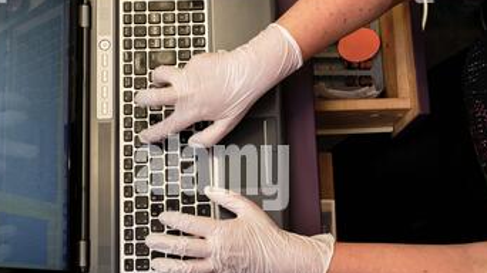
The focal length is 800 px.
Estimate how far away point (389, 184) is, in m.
1.297
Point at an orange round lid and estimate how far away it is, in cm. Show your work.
Pixel: (359, 46)
Endpoints: (339, 53), (379, 39)
Apparent span = √((379 − 339)² + (53 − 39)²) = 42 px
Physical span ≈ 6.2 cm
Distance from the camera = focal length × physical span / apparent span = 800 × 6.2 / 42 = 118.1 cm
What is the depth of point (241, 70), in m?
0.996
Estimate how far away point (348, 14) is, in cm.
100.2
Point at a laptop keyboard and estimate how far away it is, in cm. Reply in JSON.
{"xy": [168, 158], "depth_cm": 100.8}
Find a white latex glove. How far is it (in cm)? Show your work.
Pixel: (239, 249)
Endpoints: (147, 241), (331, 256)
Apparent span = √((331 − 147)² + (256 − 241)²) = 185 px
Physical span ≈ 22.6 cm
Distance from the camera = focal length × physical span / apparent span = 800 × 22.6 / 185 = 97.7 cm
